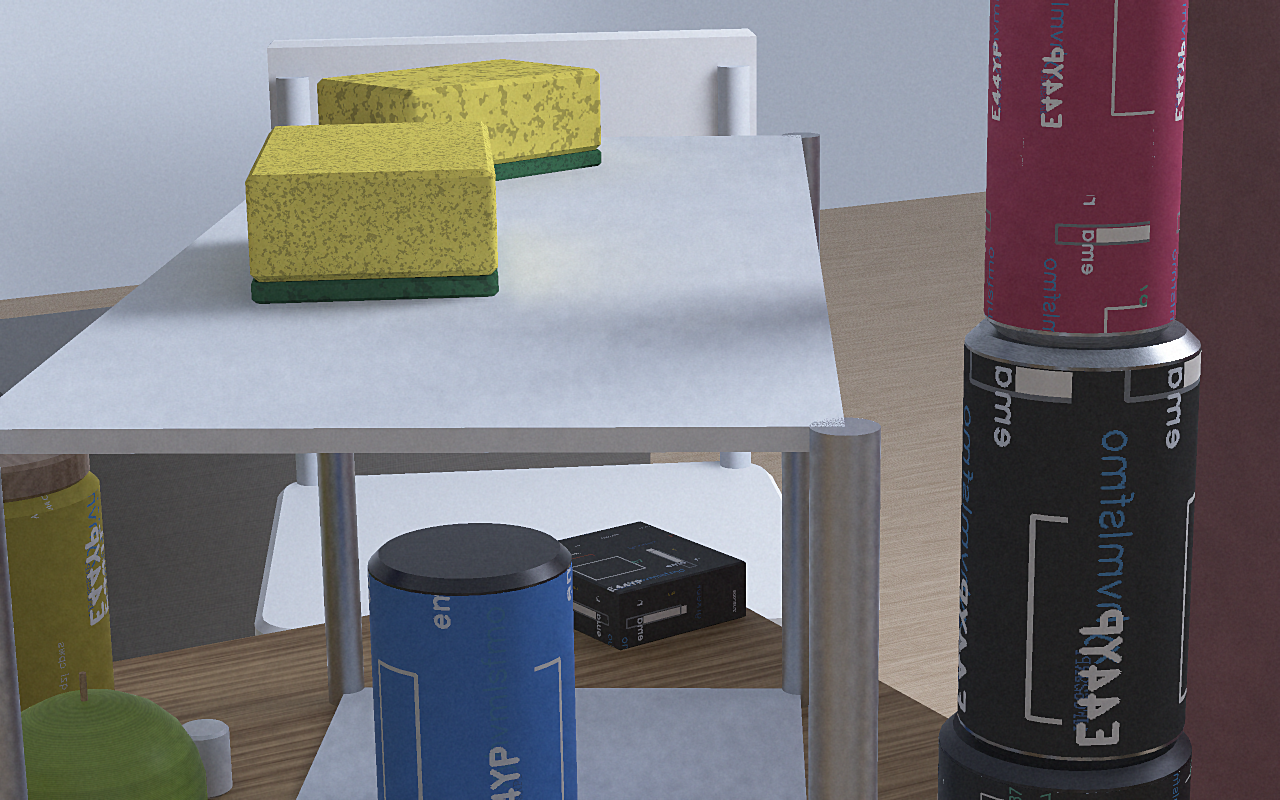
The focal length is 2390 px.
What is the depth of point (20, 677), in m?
0.977
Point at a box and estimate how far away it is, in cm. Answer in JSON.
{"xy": [650, 585], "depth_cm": 109.9}
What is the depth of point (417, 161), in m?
0.674
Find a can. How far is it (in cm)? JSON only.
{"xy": [1077, 546], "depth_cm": 65.9}
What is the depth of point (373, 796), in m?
0.926
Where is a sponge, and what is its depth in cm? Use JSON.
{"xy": [373, 213], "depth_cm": 65.7}
